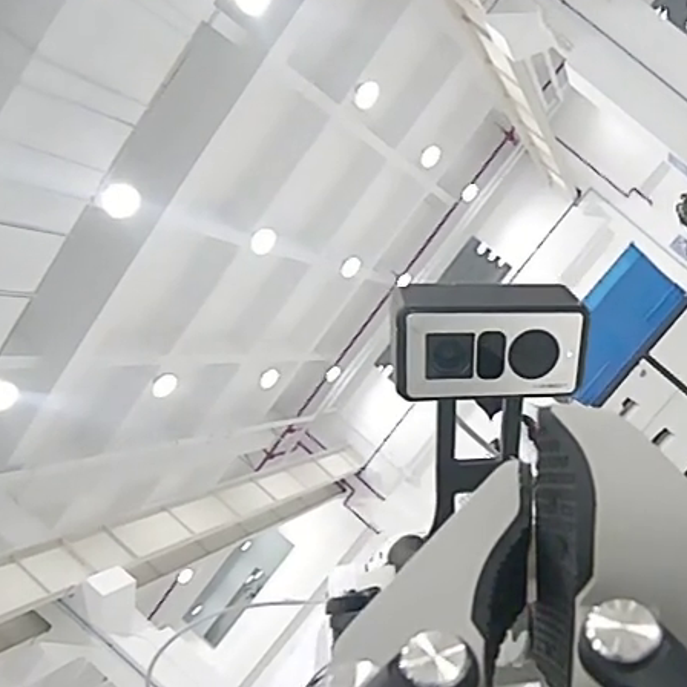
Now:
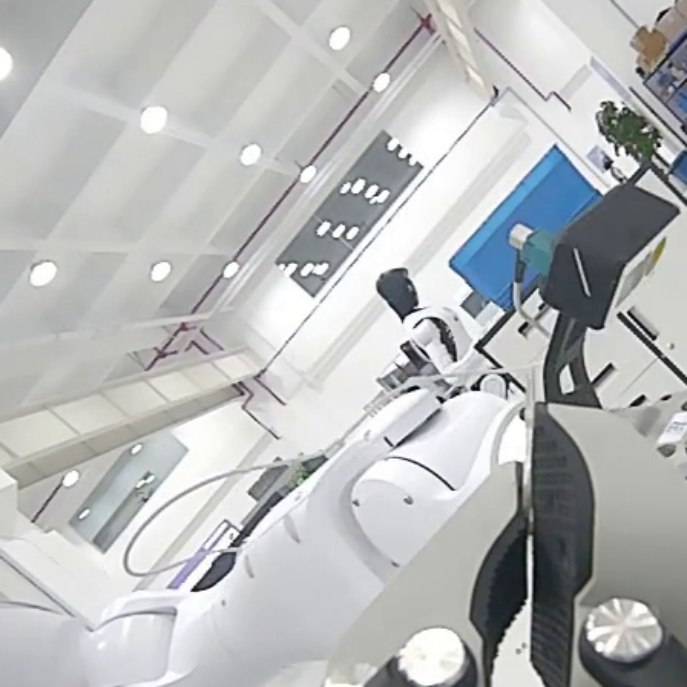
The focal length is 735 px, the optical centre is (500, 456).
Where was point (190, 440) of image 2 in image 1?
[296, 537]
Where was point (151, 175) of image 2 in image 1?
[261, 291]
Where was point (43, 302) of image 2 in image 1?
[164, 412]
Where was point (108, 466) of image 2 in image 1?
[219, 564]
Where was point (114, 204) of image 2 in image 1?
[225, 320]
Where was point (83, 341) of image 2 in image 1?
[197, 446]
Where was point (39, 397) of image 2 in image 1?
[156, 500]
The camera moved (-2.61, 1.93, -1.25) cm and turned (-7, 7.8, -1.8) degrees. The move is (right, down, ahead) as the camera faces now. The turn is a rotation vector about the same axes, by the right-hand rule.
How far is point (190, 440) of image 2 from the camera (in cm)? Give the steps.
In image 1: (296, 537)
Lens distortion: small
With the camera's turn undone = (296, 537) rotated by (7, -7.8, 1.8) degrees = (184, 440)
Shift in x = 184 - 190 = -6 px, too small to triangulate
Depth by eye ~ 590.0 cm
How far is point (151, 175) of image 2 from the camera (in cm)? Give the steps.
In image 1: (261, 291)
Lens distortion: too large to triangulate
Depth by eye ~ 500.9 cm
